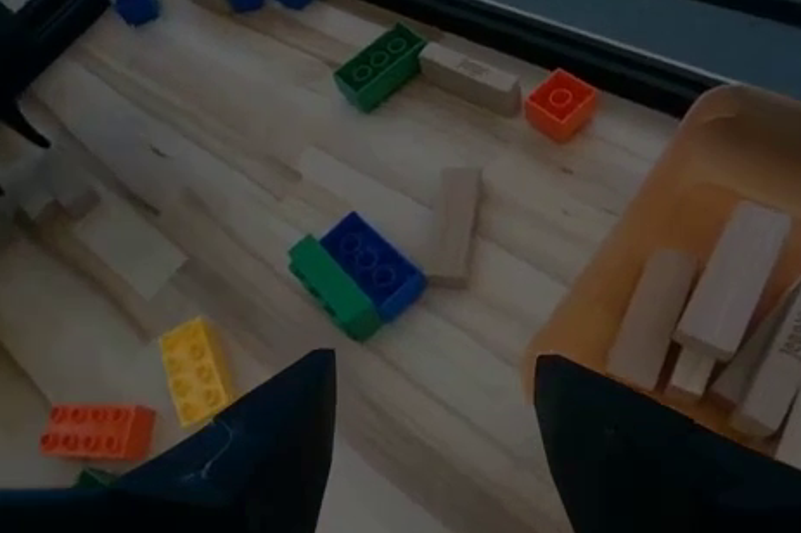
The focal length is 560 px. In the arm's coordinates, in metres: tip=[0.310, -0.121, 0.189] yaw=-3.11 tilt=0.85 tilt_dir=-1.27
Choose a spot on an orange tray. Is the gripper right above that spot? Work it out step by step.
Orange tray: at (730, 127)
Where the gripper would land: (530, 480)
Gap right in the picture ≈ 0.123 m
Gap up in the picture ≈ 0.166 m
Picture right, in the arm's axes = (cos(yaw), sin(yaw)) = (cos(-3.11), sin(-3.11)) = (-1.000, -0.032)
Picture up, in the arm's axes = (-sin(yaw), cos(yaw)) = (0.032, -1.000)
Move = gap right * picture right + gap up * picture up = 0.123 * (-1.000, -0.032) + 0.166 * (0.032, -1.000) = (-0.118, -0.170) m
New position = tip + move = (0.310, -0.121) + (-0.118, -0.170) = (0.192, -0.291) m
Distance to move = sqrt((-0.118)^2 + (-0.170)^2) = 0.207 m
Lined up (within 0.02 m)? 0.207 >= 0.02, so no
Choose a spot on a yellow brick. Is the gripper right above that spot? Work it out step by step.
Yellow brick: at (192, 372)
Where the gripper would land: (530, 480)
Gap right in the picture ≈ -0.190 m
Gap up in the picture ≈ 0.065 m
Picture right, in the arm's axes = (cos(yaw), sin(yaw)) = (cos(-3.11), sin(-3.11)) = (-1.000, -0.032)
Picture up, in the arm's axes = (-sin(yaw), cos(yaw)) = (0.032, -1.000)
Move = gap right * picture right + gap up * picture up = -0.190 * (-1.000, -0.032) + 0.065 * (0.032, -1.000) = (0.192, -0.059) m
New position = tip + move = (0.310, -0.121) + (0.192, -0.059) = (0.502, -0.180) m
Distance to move = sqrt(0.192^2 + (-0.059)^2) = 0.201 m
Lined up (within 0.02 m)? 0.201 >= 0.02, so no
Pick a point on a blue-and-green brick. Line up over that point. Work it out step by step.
Blue-and-green brick: at (357, 274)
Where the gripper would land: (530, 480)
Gap right in the picture ≈ -0.085 m
Gap up in the picture ≈ 0.115 m
Picture right, in the arm's axes = (cos(yaw), sin(yaw)) = (cos(-3.11), sin(-3.11)) = (-1.000, -0.032)
Picture up, in the arm's axes = (-sin(yaw), cos(yaw)) = (0.032, -1.000)
Move = gap right * picture right + gap up * picture up = -0.085 * (-1.000, -0.032) + 0.115 * (0.032, -1.000) = (0.089, -0.112) m
New position = tip + move = (0.310, -0.121) + (0.089, -0.112) = (0.399, -0.233) m
Distance to move = sqrt(0.089^2 + (-0.112)^2) = 0.143 m
Already lined up (within 0.02 m)? 0.143 >= 0.02, so no
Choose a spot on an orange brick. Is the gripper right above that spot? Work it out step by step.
Orange brick: at (99, 430)
Where the gripper would land: (530, 480)
Gap right in the picture ≈ -0.248 m
Gap up in the picture ≈ 0.033 m
Picture right, in the arm's axes = (cos(yaw), sin(yaw)) = (cos(-3.11), sin(-3.11)) = (-1.000, -0.032)
Picture up, in the arm's axes = (-sin(yaw), cos(yaw)) = (0.032, -1.000)
Move = gap right * picture right + gap up * picture up = -0.248 * (-1.000, -0.032) + 0.033 * (0.032, -1.000) = (0.249, -0.025) m
New position = tip + move = (0.310, -0.121) + (0.249, -0.025) = (0.559, -0.146) m
Distance to move = sqrt(0.249^2 + (-0.025)^2) = 0.250 m
Lined up (within 0.02 m)? 0.250 >= 0.02, so no
